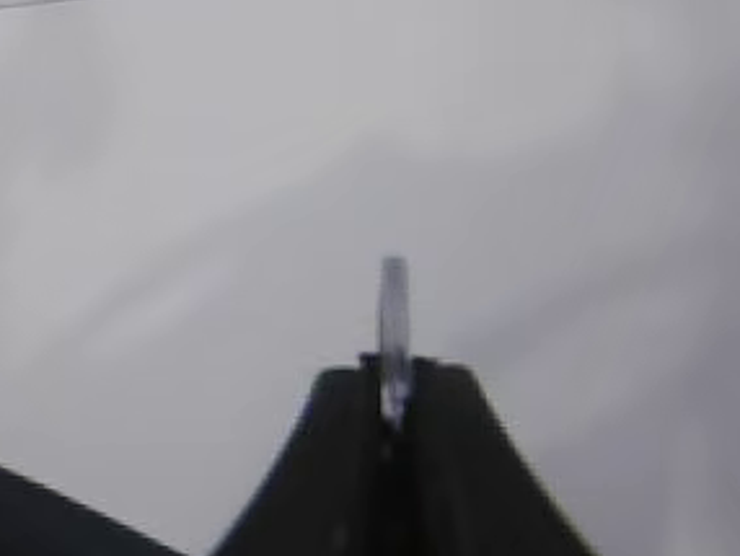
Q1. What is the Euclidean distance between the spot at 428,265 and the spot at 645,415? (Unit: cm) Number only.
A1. 9.8

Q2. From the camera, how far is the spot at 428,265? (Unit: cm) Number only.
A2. 43.3

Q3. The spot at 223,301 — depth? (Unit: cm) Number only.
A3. 46.2

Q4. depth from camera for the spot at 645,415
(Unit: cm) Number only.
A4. 37.0

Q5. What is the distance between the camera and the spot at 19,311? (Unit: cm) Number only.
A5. 50.0

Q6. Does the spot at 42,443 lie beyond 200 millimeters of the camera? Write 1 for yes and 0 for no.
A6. 1

